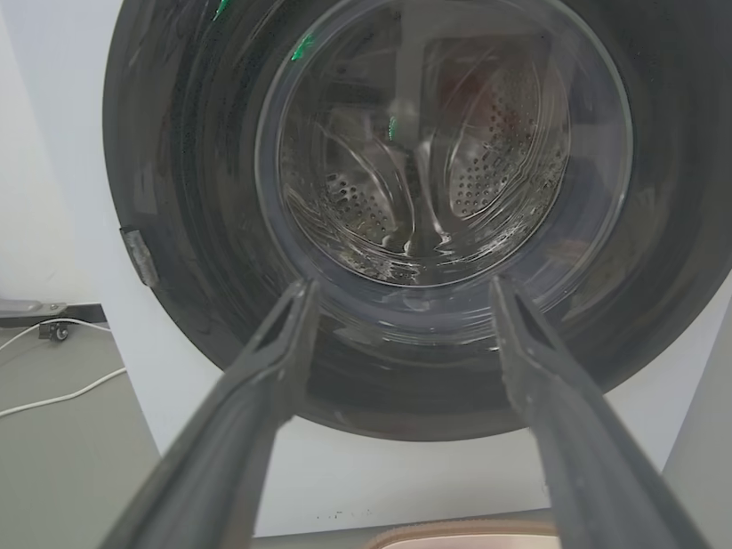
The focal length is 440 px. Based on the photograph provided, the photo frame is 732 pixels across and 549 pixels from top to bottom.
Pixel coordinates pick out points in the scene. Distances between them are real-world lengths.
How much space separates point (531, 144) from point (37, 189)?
3.320 feet

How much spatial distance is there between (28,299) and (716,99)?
1.324m

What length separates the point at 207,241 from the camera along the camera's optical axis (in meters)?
0.354

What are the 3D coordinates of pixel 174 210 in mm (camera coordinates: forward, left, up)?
(335, 140, 48)

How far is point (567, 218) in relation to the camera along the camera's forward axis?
1.297ft

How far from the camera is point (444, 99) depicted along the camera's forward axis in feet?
1.181

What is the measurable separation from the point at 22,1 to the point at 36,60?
3.7cm

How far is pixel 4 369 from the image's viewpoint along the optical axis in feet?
3.253

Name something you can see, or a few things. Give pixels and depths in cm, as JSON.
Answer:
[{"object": "door", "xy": [204, 178], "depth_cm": 33.6}]

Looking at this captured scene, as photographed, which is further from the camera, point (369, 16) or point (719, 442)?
point (719, 442)

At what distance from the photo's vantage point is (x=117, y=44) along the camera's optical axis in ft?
0.930

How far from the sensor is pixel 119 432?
80.2cm

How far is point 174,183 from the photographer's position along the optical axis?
12.91 inches

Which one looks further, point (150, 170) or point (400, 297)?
point (400, 297)

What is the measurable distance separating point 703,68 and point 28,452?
1.048 meters

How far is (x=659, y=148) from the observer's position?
1.008 feet

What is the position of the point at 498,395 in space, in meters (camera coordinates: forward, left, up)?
(0.406, -0.125, -0.115)

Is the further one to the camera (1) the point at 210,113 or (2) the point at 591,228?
(2) the point at 591,228
